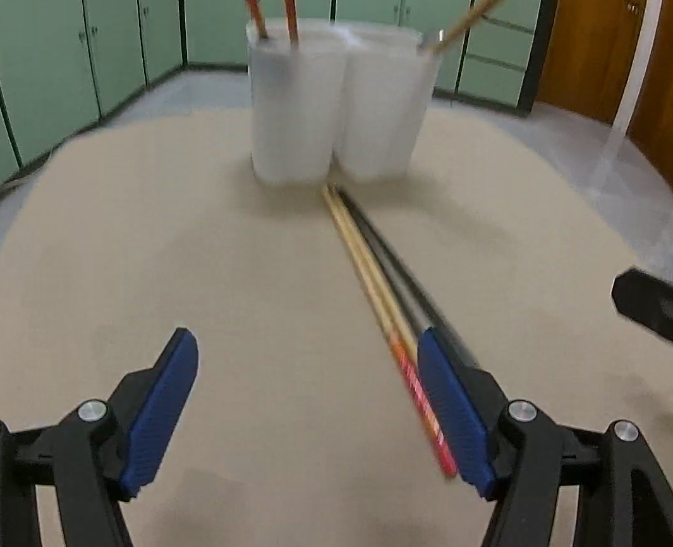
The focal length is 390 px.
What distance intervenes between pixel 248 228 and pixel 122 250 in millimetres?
92

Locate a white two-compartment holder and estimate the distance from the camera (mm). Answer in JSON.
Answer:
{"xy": [335, 103], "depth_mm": 265}

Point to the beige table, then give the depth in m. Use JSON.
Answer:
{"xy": [243, 299], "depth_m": 0.225}

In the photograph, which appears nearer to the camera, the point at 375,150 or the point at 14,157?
the point at 375,150

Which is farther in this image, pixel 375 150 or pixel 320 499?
pixel 375 150

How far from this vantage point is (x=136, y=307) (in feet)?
0.689

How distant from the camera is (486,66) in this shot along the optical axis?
5.836 feet

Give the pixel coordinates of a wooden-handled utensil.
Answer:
(477, 8)

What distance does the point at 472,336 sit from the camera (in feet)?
0.723

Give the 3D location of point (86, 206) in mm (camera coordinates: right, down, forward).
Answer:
(-207, -52, 271)

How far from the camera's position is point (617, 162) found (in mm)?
1734

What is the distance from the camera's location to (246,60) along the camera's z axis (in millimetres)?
2007

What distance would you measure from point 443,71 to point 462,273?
6.552ft

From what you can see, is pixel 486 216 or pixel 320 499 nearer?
pixel 320 499

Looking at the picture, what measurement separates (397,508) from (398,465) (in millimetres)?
22

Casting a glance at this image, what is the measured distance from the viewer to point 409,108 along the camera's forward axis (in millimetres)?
282

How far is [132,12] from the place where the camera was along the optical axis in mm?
1382

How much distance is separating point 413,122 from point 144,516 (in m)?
0.319

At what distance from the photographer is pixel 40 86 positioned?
1.021m

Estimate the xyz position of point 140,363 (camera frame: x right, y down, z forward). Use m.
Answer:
(-0.103, 0.050, 0.185)
